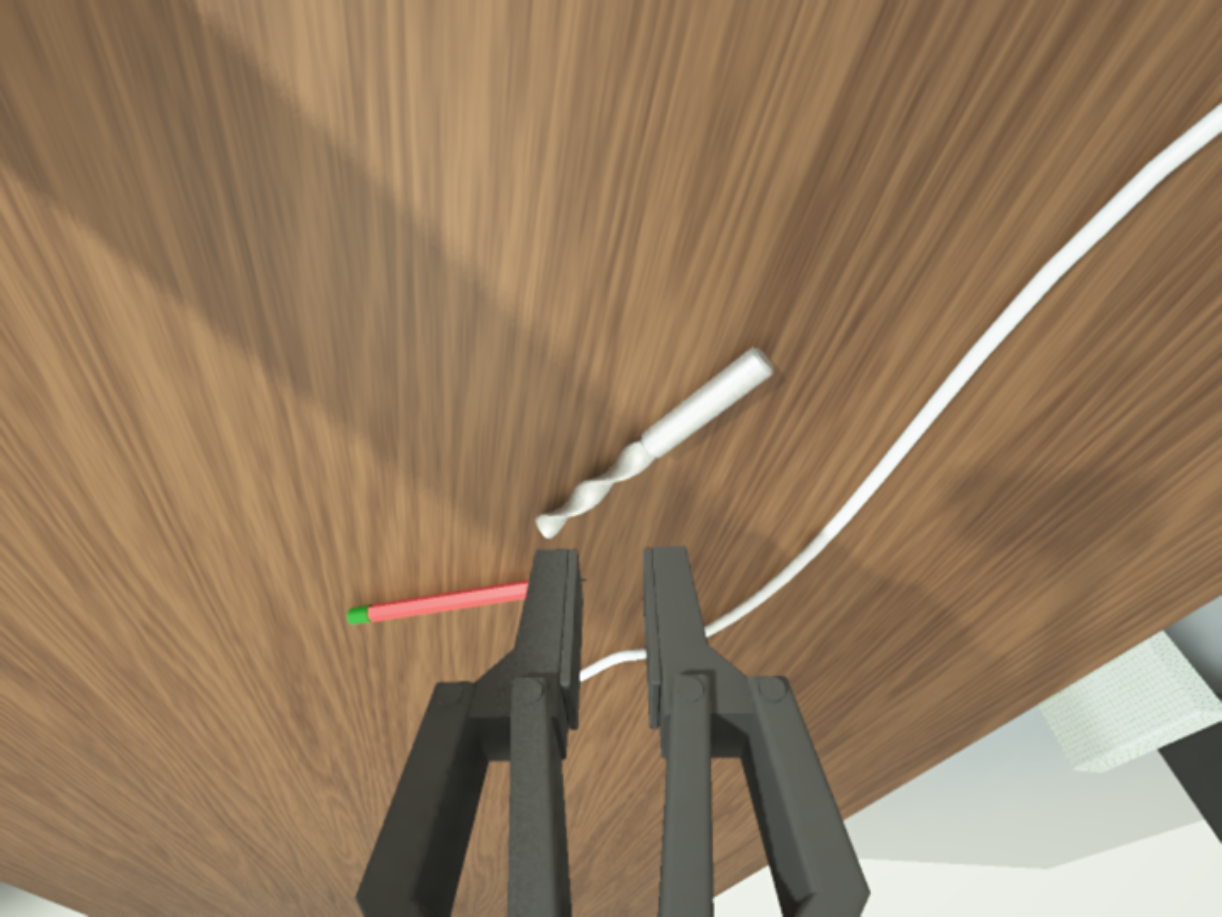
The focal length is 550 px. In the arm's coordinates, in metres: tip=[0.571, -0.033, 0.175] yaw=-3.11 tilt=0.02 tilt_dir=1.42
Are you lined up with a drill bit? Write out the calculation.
Drill bit: at (666, 433)
Spot straight below the gripper: (611, 378)
Offset right in the image ≈ 0.019 m
Offset up in the image ≈ -0.018 m
Image right, in the arm's axes = (cos(yaw), sin(yaw)) = (cos(-3.11), sin(-3.11)) = (-1.000, -0.032)
Image up, in the arm's axes = (-sin(yaw), cos(yaw)) = (0.032, -1.000)
Move = offset right * image right + offset up * image up = 0.019 * (-1.000, -0.032) + (-0.018) * (0.032, -1.000) = (-0.020, 0.017) m
New position = tip + move = (0.571, -0.033) + (-0.020, 0.017) = (0.551, -0.016) m
Distance to move = sqrt((-0.020)^2 + 0.017^2) = 0.026 m
Lined up (within 0.02 m)? 0.026 >= 0.02, so no
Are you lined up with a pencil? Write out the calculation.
Pencil: at (438, 601)
Spot straight below the gripper: (611, 378)
Offset right in the image ≈ -0.095 m
Offset up in the image ≈ -0.132 m
Image right, in the arm's axes = (cos(yaw), sin(yaw)) = (cos(-3.11), sin(-3.11)) = (-1.000, -0.032)
Image up, in the arm's axes = (-sin(yaw), cos(yaw)) = (0.032, -1.000)
Move = offset right * image right + offset up * image up = -0.095 * (-1.000, -0.032) + (-0.132) * (0.032, -1.000) = (0.091, 0.135) m
New position = tip + move = (0.571, -0.033) + (0.091, 0.135) = (0.662, 0.102) m
Distance to move = sqrt(0.091^2 + 0.135^2) = 0.163 m
Lined up (within 0.02 m)? 0.163 >= 0.02, so no
